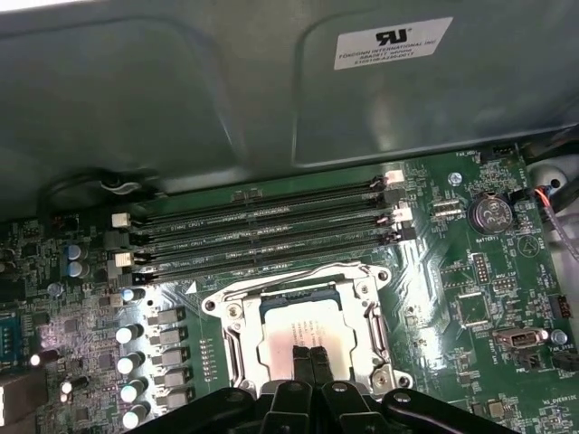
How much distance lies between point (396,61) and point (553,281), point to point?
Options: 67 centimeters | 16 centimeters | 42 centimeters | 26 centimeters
16 centimeters
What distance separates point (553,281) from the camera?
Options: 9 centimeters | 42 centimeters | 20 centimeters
20 centimeters
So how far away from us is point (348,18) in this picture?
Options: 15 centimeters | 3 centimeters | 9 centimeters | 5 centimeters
9 centimeters
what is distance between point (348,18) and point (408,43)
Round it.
2 centimeters
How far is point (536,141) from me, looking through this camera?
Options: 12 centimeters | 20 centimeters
20 centimeters
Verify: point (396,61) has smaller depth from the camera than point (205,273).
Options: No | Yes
Yes
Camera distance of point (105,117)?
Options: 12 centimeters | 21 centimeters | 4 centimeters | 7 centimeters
12 centimeters
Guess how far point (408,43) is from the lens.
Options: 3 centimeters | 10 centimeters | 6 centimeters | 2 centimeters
10 centimeters
